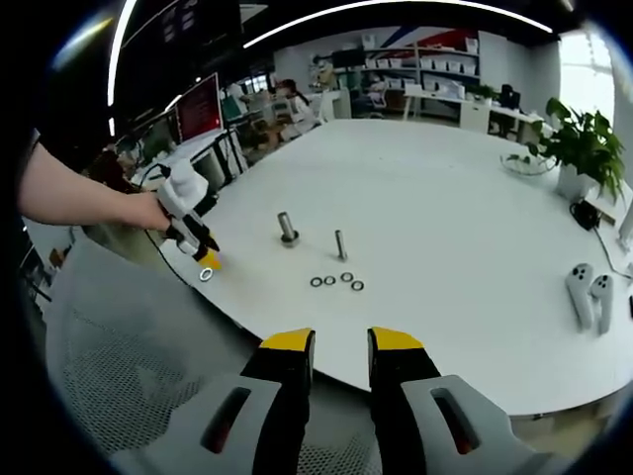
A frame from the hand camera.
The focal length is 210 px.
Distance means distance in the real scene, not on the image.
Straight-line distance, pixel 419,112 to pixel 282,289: 4.78 m.
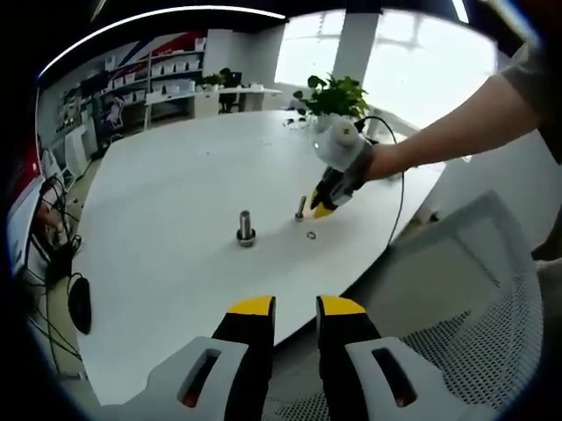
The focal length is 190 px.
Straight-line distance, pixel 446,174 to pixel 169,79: 6.23 m.
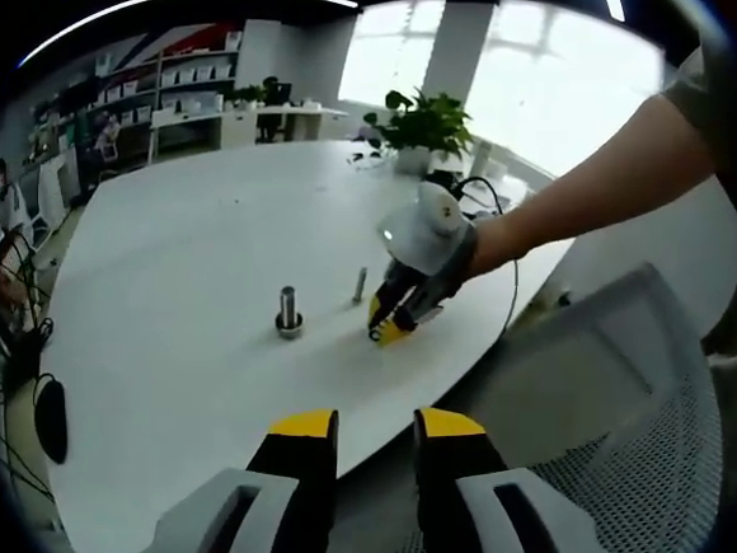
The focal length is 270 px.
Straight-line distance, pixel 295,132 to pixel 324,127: 0.49 m.
